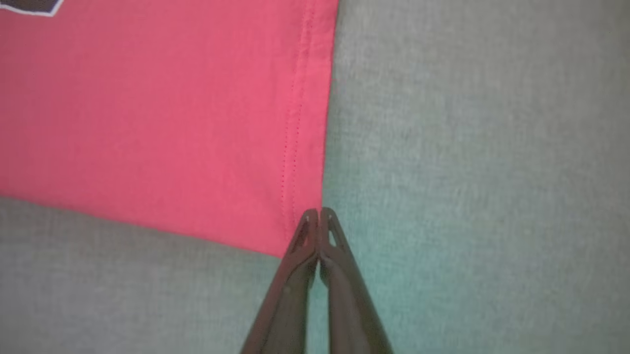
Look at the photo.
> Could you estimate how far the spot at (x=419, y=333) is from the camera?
about 13.8 centimetres
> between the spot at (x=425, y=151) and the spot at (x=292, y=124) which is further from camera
the spot at (x=425, y=151)
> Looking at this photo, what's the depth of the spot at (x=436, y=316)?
about 13.9 centimetres
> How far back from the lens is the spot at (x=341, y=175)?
about 13.6 centimetres
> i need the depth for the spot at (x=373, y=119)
about 13.9 centimetres
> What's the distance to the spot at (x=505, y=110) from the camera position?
about 14.6 centimetres
